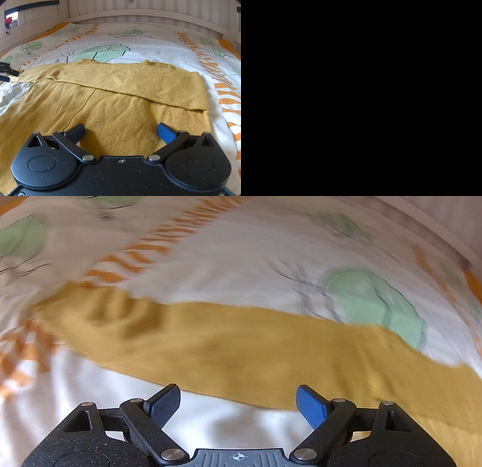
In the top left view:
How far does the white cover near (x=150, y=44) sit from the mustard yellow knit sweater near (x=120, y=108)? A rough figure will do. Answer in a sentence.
The actual distance between the mustard yellow knit sweater near (x=120, y=108) and the white cover near (x=150, y=44) is close to 406 millimeters.
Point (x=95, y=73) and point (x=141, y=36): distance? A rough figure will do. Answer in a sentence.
Measured point to point, point (x=95, y=73) and point (x=141, y=36) are 547 millimeters apart.
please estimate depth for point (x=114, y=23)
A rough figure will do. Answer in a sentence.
The depth of point (x=114, y=23) is 894 millimeters.
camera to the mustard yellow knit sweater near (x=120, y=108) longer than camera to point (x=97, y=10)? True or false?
false
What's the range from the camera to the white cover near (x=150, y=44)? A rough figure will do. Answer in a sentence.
The camera sees the white cover near (x=150, y=44) at a depth of 447 millimeters.
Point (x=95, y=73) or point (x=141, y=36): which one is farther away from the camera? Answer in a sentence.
Between point (x=95, y=73) and point (x=141, y=36), the greater distance from the camera belongs to point (x=141, y=36).
